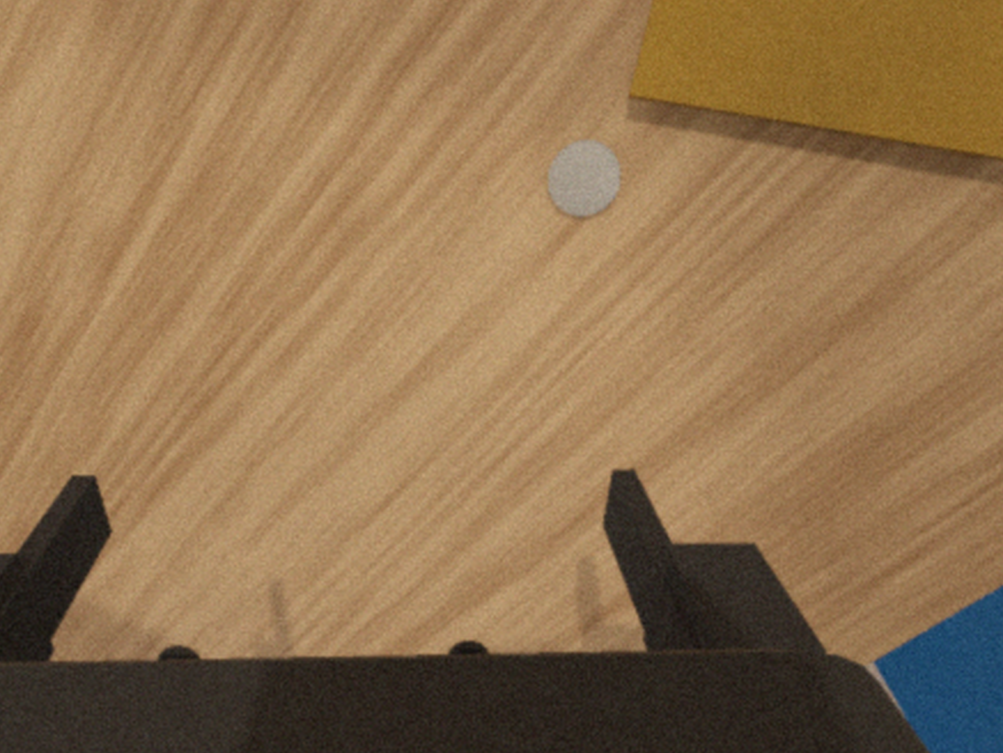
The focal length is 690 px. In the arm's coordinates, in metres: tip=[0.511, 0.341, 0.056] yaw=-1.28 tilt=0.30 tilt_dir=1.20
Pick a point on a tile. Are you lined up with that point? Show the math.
Tile: pixel (887, 10)
Where the gripper would land: (443, 380)
Offset right in the image ~ 0.105 m
Offset up in the image ~ 0.097 m
Image right, in the arm's axes = (cos(yaw), sin(yaw)) = (cos(-1.28), sin(-1.28)) = (0.287, -0.958)
Image up, in the arm's axes = (-sin(yaw), cos(yaw)) = (0.958, 0.287)
Move = offset right * image right + offset up * image up = 0.105 * (0.287, -0.958) + 0.097 * (0.958, 0.287) = (0.123, -0.073) m
New position = tip + move = (0.511, 0.341) + (0.123, -0.073) = (0.634, 0.268) m
Distance to move = sqrt(0.123**2 + (-0.073)**2) = 0.143 m
Lined up (within 0.02 m)? 0.143 >= 0.02, so no
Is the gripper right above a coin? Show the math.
Coin: pixel (584, 177)
Where the gripper would land: (443, 380)
Offset right in the image ~ 0.039 m
Offset up in the image ~ 0.061 m
Image right, in the arm's axes = (cos(yaw), sin(yaw)) = (cos(-1.28), sin(-1.28)) = (0.287, -0.958)
Image up, in the arm's axes = (-sin(yaw), cos(yaw)) = (0.958, 0.287)
Move = offset right * image right + offset up * image up = 0.039 * (0.287, -0.958) + 0.061 * (0.958, 0.287) = (0.070, -0.020) m
New position = tip + move = (0.511, 0.341) + (0.070, -0.020) = (0.581, 0.321) m
Distance to move = sqrt(0.070**2 + (-0.020)**2) = 0.073 m
Lined up (within 0.02 m)? 0.073 >= 0.02, so no
